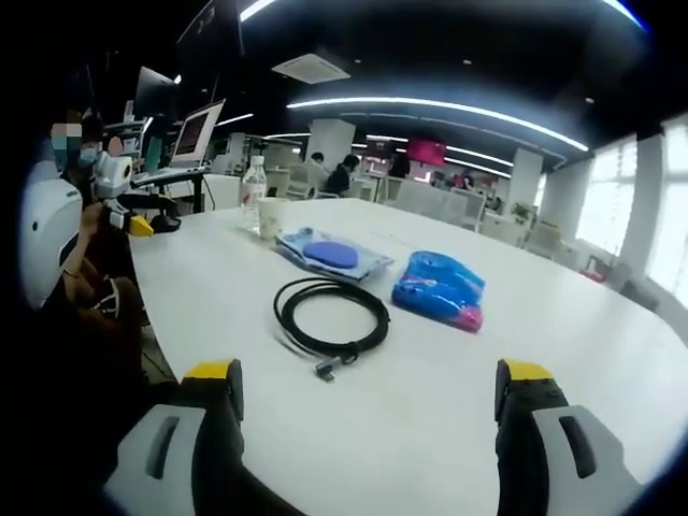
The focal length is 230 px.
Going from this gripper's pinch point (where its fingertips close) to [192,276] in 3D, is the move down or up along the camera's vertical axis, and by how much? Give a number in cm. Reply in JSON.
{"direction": "up", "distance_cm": 3.2}

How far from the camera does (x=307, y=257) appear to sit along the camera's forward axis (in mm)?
403

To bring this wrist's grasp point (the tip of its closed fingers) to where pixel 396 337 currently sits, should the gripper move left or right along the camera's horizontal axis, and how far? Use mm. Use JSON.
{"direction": "right", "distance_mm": 25}

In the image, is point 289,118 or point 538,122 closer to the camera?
point 538,122

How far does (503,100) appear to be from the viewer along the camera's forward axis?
251.4cm

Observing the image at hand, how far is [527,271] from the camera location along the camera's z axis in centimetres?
61.0

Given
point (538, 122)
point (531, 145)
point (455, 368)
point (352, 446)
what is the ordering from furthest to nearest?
1. point (531, 145)
2. point (538, 122)
3. point (455, 368)
4. point (352, 446)

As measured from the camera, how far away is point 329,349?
0.205 meters

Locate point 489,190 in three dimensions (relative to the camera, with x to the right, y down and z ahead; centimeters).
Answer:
(307.0, -174.2, 485.8)

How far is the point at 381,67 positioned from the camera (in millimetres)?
2582

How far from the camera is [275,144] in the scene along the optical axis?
4659 millimetres

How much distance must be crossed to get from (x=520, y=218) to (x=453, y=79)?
2.411 m

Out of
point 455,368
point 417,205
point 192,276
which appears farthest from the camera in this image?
point 417,205

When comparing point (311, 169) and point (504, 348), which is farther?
point (311, 169)

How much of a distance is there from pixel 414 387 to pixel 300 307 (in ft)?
0.540

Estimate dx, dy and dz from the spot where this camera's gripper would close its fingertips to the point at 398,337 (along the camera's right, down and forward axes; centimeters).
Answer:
(2.7, 3.3, 12.8)

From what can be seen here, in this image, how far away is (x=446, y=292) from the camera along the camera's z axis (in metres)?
0.305

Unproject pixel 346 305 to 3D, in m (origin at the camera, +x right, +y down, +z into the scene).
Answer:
(-0.025, 0.059, 0.298)

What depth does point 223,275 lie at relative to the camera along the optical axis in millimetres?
300

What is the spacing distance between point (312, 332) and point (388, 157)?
4.004 metres

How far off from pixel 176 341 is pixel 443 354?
0.293 m

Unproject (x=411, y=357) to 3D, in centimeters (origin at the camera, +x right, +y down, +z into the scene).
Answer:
(4.9, 10.3, 22.6)

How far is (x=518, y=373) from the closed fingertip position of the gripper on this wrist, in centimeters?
7.7

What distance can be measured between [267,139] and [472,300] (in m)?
5.810

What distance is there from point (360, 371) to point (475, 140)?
5981 millimetres

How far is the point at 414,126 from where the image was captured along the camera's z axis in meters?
4.711

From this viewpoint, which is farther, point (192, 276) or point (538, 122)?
point (538, 122)
